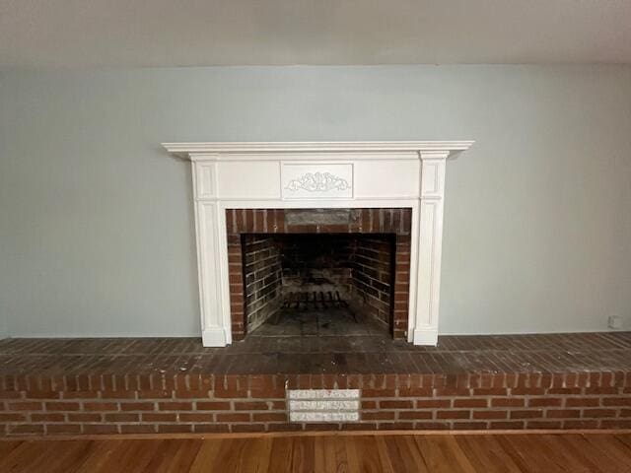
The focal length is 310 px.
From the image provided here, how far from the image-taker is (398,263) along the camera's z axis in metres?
2.02

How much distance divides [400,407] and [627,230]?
197cm

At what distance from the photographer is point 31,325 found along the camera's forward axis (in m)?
2.17

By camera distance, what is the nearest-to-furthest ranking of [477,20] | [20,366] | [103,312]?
[477,20] < [20,366] < [103,312]

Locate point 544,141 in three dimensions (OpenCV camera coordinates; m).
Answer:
(1.51, -0.63, 2.02)

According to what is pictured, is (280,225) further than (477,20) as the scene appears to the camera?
Yes

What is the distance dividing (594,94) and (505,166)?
2.36ft

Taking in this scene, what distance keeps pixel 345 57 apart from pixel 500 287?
1.84m

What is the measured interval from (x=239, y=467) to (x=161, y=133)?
1.98 m

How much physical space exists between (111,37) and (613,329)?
3.63 m

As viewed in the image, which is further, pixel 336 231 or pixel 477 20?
pixel 336 231

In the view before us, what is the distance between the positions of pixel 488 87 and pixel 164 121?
6.96ft

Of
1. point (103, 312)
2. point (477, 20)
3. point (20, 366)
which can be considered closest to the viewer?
point (477, 20)

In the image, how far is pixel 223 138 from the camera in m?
2.02

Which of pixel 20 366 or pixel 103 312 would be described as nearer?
pixel 20 366

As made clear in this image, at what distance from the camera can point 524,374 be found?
5.57 feet

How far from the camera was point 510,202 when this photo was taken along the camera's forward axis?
2064mm

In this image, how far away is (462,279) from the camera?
2.13 metres

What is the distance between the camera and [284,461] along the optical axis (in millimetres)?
1530

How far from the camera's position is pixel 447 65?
197 cm

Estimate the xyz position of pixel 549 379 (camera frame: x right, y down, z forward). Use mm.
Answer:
(1293, 792, 1695)

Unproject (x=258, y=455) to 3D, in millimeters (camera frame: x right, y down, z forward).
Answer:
(-290, 1122, 1570)

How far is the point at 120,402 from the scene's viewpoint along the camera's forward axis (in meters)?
1.72
